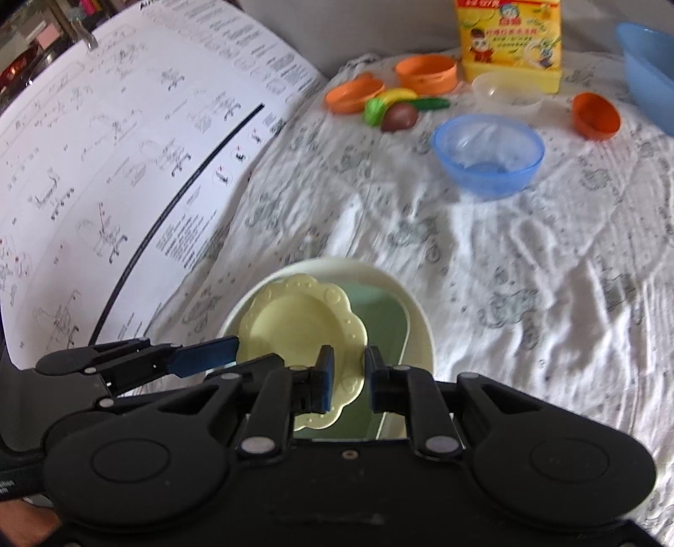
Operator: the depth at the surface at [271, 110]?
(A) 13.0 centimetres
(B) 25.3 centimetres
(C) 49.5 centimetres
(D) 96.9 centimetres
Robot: (C) 49.5 centimetres
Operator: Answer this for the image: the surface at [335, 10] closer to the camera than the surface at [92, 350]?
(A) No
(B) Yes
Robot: (A) No
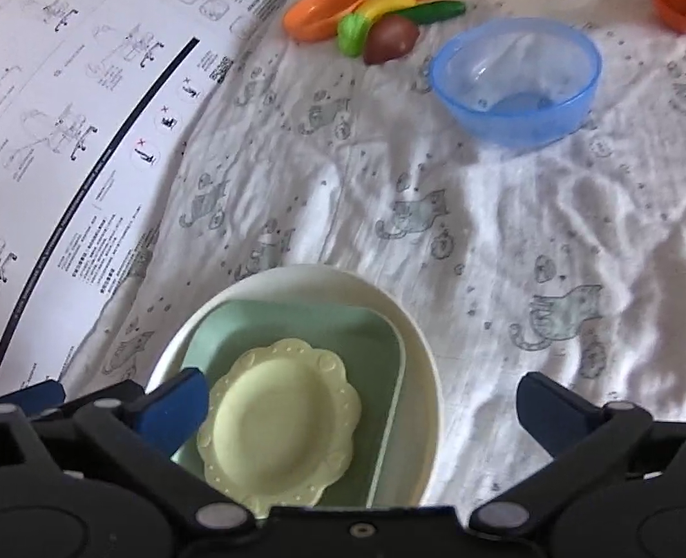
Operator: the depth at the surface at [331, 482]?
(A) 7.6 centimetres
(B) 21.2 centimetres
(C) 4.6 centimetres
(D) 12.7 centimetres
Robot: (B) 21.2 centimetres
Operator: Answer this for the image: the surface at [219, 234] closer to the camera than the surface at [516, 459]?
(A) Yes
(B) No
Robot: (B) No
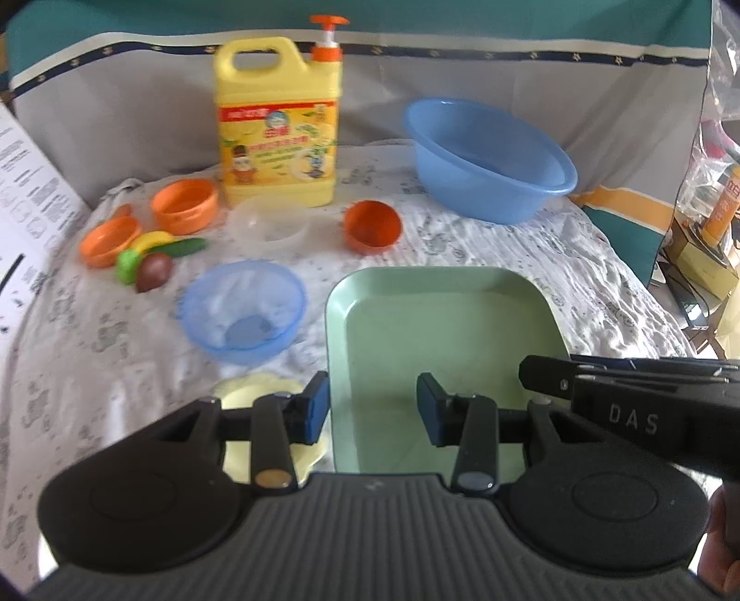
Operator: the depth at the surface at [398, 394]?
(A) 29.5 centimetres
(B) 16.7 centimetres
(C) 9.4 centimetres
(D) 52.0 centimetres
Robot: (B) 16.7 centimetres
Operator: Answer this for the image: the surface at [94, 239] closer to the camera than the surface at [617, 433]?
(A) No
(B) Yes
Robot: (A) No
